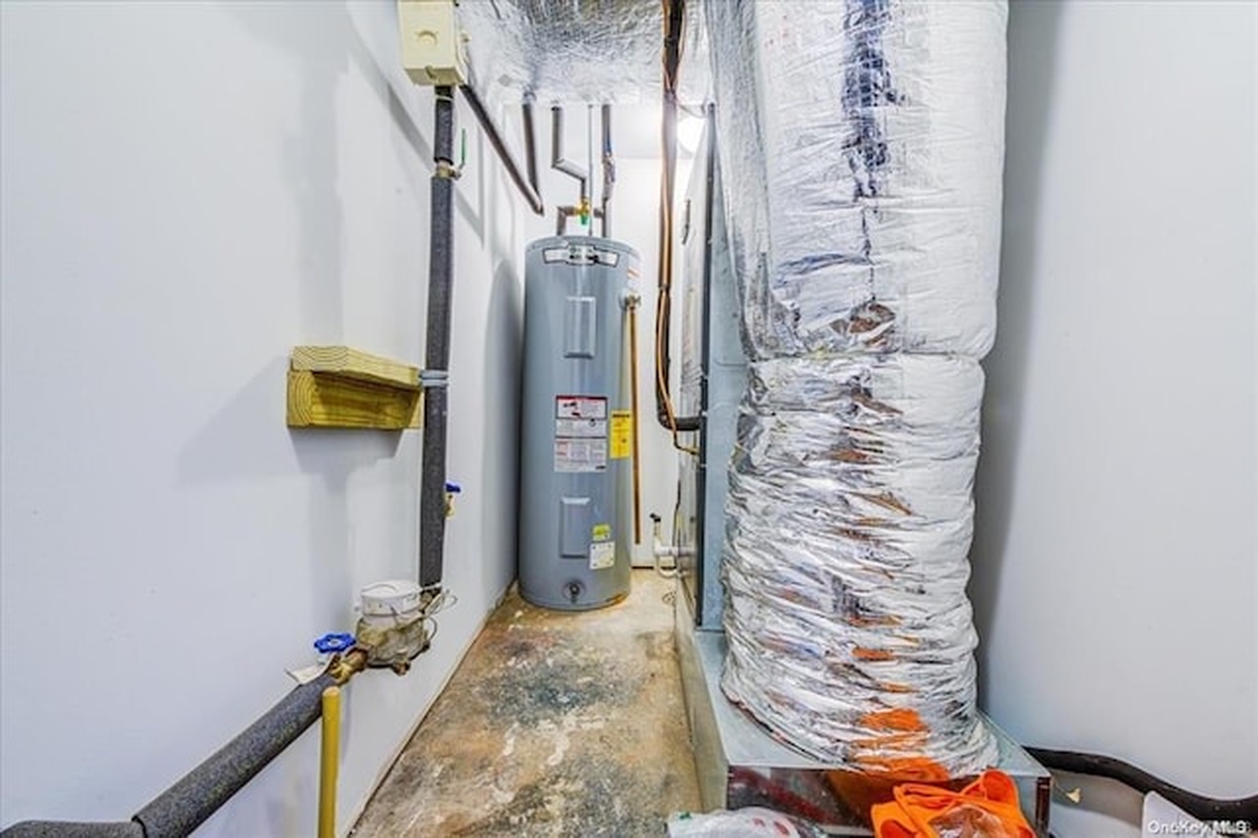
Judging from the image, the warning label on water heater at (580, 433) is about 1 ft long.
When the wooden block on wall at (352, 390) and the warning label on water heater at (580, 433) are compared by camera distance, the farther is the warning label on water heater.
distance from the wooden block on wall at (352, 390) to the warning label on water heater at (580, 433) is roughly 4 ft
